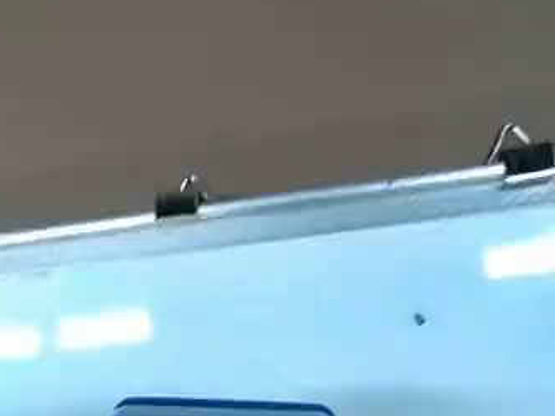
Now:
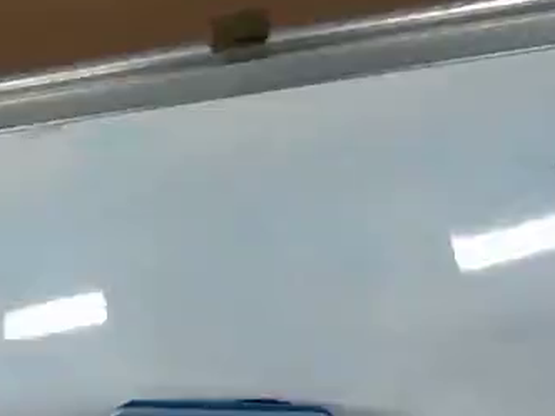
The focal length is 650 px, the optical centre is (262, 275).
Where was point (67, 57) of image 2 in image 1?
[55, 209]
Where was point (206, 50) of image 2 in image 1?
[152, 218]
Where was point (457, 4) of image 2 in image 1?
[340, 187]
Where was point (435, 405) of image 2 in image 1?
out of view
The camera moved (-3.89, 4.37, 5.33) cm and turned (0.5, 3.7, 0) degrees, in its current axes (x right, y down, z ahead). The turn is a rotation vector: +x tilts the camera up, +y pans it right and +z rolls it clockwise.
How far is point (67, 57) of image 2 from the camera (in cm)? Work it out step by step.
Same point in image 1: (55, 209)
Lens distortion: small
With the camera's turn undone = (55, 209) rotated by (-0.5, -3.7, 0) degrees = (8, 213)
Disparity in y = 213 - 57 = 156 px
Pixels from centre = 213 - 275 = -62 px
Depth = (focal length × move down - pixels from centre × move ahead) / disparity = (650 × 4.37 - (-62) × 5.33) / 156 = (2840.5 - (-330.46)) / 156 = 3170.96 / 156 = 20.3 cm
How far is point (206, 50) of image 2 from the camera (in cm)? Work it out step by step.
Same point in image 1: (152, 218)
Lens distortion: small
With the camera's turn undone = (152, 218) rotated by (-0.5, -3.7, 0) degrees = (108, 223)
Disparity in y = 223 - 50 = 173 px
Pixels from centre = 223 - 275 = -52 px
Depth = (focal length × move down - pixels from centre × move ahead) / disparity = (650 × 4.37 - (-52) × 5.33) / 173 = (2840.5 - (-277.16)) / 173 = 3117.66 / 173 = 18.0 cm
